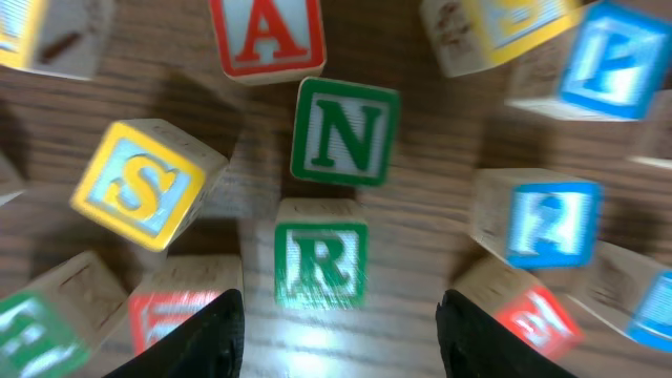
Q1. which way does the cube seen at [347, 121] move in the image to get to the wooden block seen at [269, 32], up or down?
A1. up

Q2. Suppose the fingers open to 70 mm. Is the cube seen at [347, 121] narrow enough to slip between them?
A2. yes

